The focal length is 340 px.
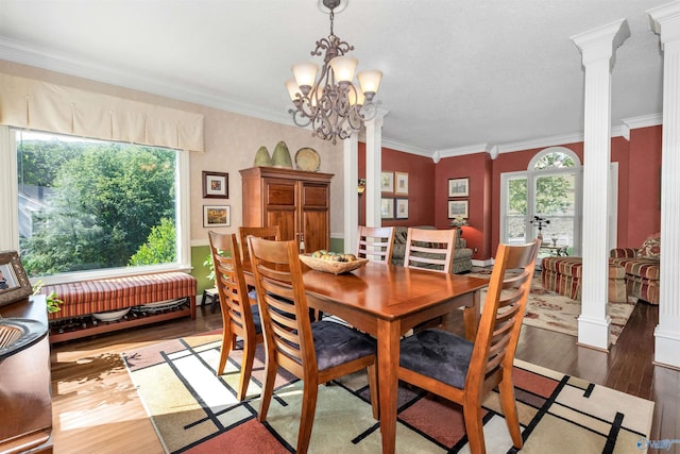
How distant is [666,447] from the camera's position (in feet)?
5.48

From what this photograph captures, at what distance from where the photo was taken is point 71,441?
5.69 ft

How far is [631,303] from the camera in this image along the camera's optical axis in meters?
4.26

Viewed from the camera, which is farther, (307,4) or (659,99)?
(659,99)

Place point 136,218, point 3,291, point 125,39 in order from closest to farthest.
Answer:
point 3,291, point 125,39, point 136,218

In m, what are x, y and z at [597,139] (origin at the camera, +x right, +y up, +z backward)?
(2.11, 0.71, -2.80)

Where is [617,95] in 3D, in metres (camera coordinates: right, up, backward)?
(3.51, 1.67, -4.32)

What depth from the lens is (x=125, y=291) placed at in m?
3.23

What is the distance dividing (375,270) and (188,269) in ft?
8.60

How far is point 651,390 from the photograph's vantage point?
2199 millimetres

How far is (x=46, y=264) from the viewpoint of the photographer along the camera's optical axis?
3293mm

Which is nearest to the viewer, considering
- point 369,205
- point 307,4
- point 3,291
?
point 3,291

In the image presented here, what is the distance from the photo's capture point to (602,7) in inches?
97.6

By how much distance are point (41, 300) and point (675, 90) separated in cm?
432

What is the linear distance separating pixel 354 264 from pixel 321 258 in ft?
0.73

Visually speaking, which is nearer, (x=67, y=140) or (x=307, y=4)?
(x=307, y=4)

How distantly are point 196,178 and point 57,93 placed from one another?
1.44m

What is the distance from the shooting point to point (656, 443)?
5.54ft

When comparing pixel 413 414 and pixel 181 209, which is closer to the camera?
pixel 413 414

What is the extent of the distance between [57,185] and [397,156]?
5522mm

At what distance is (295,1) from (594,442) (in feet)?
10.3

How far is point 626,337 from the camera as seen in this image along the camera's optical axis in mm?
3143

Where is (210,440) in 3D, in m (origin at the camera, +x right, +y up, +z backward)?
(-0.65, -1.08, -1.72)
